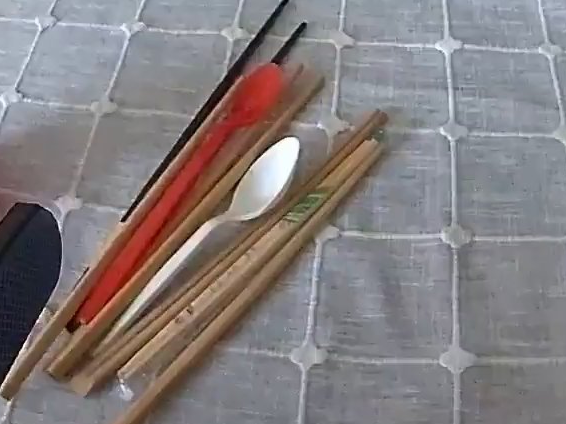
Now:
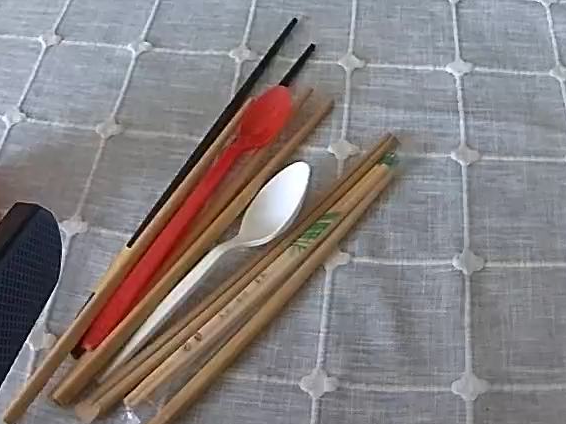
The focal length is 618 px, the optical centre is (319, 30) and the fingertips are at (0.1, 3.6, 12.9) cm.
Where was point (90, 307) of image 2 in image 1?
[85, 282]
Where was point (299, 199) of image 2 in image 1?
[289, 174]
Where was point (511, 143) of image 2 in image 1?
[500, 119]
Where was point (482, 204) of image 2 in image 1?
[470, 179]
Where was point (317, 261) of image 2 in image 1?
[307, 235]
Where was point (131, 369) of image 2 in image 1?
[124, 342]
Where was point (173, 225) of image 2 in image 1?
[166, 200]
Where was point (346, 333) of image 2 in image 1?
[335, 306]
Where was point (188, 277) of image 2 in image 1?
[180, 251]
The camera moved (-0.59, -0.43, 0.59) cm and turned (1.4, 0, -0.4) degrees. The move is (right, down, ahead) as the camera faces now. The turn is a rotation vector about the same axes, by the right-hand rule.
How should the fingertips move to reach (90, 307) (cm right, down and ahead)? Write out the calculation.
Match in image 1: (85, 282)
Lens distortion: too large to triangulate
Depth by eye ≈ 26.9 cm
Right of the camera ≈ -11.3 cm
Down from the camera ≈ 13.7 cm
Offset = (right, down, depth) - fingertips = (-11.3, 13.7, 26.9) - (0.1, 3.6, 12.9) = (-11.4, 10.1, 14.0) cm
Between the fingers? no
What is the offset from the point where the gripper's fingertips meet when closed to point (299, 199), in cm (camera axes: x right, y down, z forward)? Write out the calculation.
Match in image 1: (289, 174)
Lens distortion: small
Corrected for the turn = (289, 174) rotated by (-1.4, 0, 0.4) degrees = (288, 190)
Disparity in x = 288 - 299 = -11 px
Pixels from centre = 288 - 319 = -31 px
Depth = (focal length · move right - pixels from centre · move ahead) / disparity = (618 · (-0.59) - (-31) · 0.59) / (-11) = (-364.62 - (-18.29)) / (-11) = -346.33 / (-11) = 31.5 cm
Right of the camera ≈ -1.0 cm
Down from the camera ≈ 8.8 cm
Offset = (right, down, depth) - fingertips = (-1.0, 8.8, 31.5) - (0.1, 3.6, 12.9) = (-1.1, 5.2, 18.6) cm
Between the fingers? no
